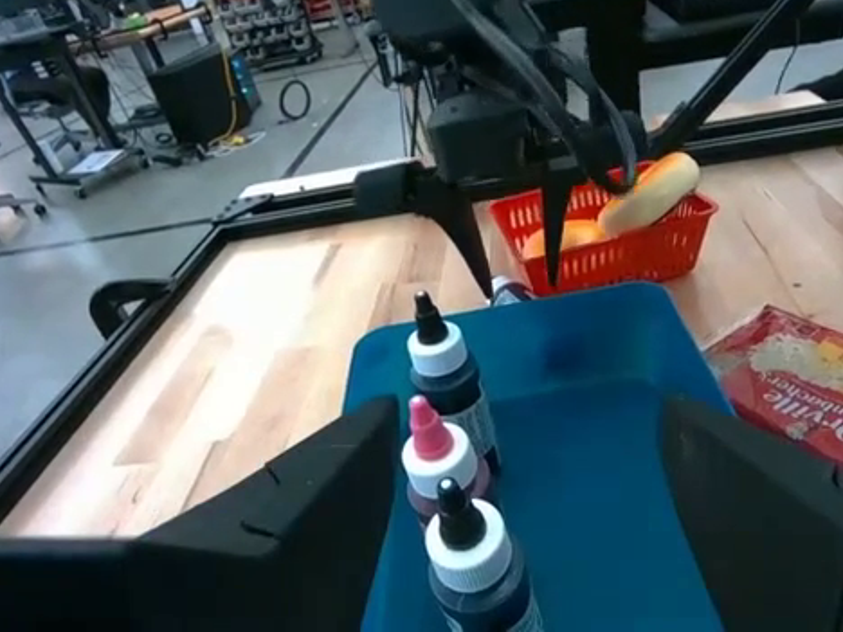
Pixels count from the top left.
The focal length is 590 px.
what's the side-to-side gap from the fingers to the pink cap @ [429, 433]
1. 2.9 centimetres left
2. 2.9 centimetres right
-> 1
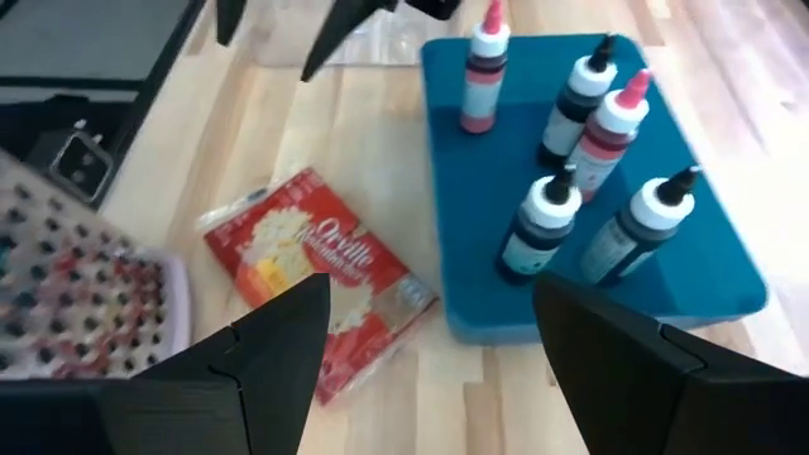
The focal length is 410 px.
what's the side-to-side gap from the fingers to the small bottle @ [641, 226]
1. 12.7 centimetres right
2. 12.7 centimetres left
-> 1
